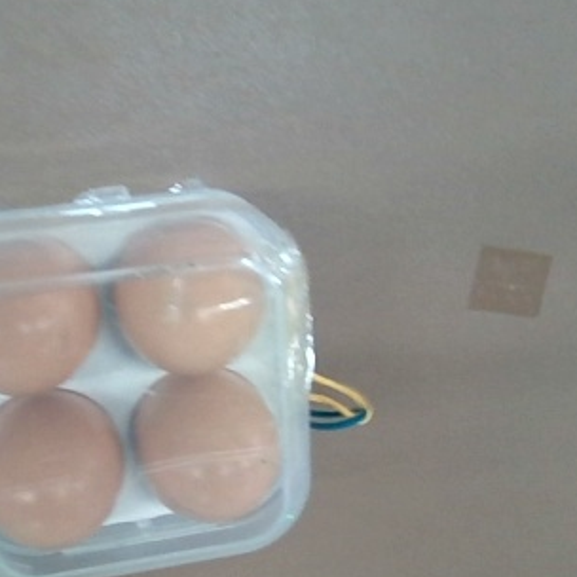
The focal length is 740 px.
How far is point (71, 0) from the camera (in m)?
0.215
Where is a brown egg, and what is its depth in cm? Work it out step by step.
Position in the image: (52, 445)
Edges: (41, 393), (65, 545)
Size in the image = √((65 − 41)² + (545 − 393)²) = 154 px
True size ≈ 4.2 cm
Depth = focal length × true size ÷ size in the image = 740 × 4.2 ÷ 154 = 20.2 cm
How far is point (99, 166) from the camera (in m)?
0.229
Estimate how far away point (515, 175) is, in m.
0.256
